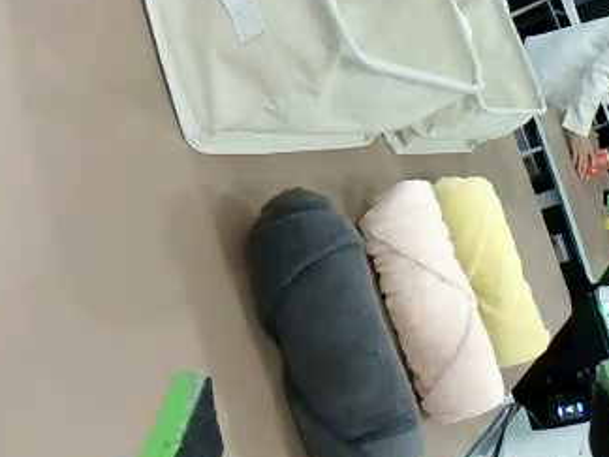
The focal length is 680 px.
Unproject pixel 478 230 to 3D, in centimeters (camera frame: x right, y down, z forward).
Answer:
(18.5, 0.3, 71.3)

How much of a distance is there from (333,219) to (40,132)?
0.633 ft

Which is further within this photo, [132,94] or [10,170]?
[132,94]

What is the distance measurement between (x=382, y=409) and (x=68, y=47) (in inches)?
11.62

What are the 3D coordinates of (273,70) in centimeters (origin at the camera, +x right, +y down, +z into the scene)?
(-2.1, -9.9, 42.2)

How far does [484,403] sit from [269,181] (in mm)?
263

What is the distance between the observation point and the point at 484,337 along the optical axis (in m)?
0.58

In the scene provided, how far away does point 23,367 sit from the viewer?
305 millimetres

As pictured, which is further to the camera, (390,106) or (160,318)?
(390,106)

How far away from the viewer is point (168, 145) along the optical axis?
0.44m

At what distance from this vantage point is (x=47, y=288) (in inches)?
13.05

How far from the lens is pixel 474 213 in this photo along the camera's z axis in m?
0.71

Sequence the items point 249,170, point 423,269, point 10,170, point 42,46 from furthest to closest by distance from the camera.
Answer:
1. point 423,269
2. point 249,170
3. point 42,46
4. point 10,170

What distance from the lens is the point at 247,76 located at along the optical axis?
0.43 meters

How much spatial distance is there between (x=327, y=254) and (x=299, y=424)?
117 millimetres

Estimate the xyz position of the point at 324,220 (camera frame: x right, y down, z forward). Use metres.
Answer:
(0.012, -0.005, 0.441)

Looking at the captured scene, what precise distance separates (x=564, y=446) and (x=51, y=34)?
0.96 meters

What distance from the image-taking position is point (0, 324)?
0.30m

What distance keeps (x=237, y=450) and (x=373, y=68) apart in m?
0.25

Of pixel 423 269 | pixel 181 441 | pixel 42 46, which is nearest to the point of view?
pixel 181 441

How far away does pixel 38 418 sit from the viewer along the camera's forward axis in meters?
0.30

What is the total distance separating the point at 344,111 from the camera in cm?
49.9

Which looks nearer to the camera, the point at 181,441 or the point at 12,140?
the point at 181,441
